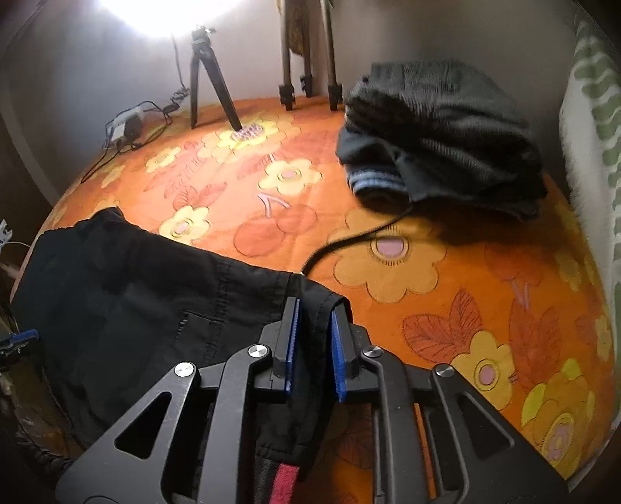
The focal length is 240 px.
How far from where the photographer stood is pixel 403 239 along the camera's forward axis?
0.666 feet

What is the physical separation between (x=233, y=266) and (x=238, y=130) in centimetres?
29.5

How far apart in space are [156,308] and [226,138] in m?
0.287

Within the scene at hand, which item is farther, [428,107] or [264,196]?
[264,196]

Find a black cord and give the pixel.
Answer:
(349, 240)

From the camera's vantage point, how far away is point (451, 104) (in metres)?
0.172

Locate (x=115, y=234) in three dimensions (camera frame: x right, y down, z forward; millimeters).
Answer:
(-206, -11, 189)

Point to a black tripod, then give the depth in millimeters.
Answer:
[219, 85], 301 millimeters

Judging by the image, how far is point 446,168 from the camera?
181mm

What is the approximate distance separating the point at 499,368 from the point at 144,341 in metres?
0.280

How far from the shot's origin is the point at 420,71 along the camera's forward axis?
0.256 m

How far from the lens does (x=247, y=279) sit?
147 millimetres

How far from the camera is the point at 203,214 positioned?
9.36 inches

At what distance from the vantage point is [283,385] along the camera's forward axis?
0.064 meters

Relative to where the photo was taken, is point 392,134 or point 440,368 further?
point 392,134

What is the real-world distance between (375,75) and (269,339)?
0.353 meters

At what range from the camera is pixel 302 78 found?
39.5 centimetres

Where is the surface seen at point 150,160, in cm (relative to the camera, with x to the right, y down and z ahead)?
(-29.0, -15.2, 34.1)

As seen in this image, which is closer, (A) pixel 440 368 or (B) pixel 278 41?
(A) pixel 440 368
